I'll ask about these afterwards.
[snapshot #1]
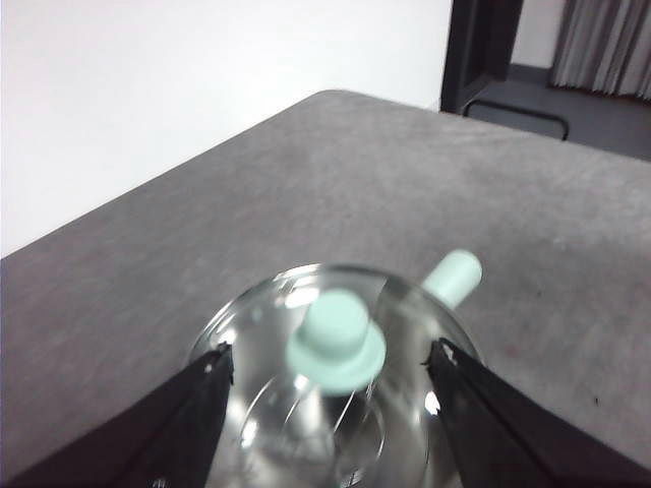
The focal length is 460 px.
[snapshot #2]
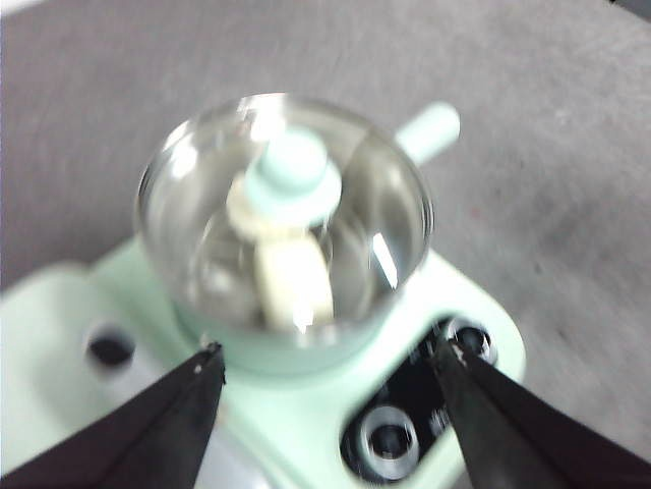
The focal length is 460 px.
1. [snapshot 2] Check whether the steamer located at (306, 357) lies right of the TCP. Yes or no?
no
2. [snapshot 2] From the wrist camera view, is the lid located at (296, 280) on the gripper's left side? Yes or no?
yes
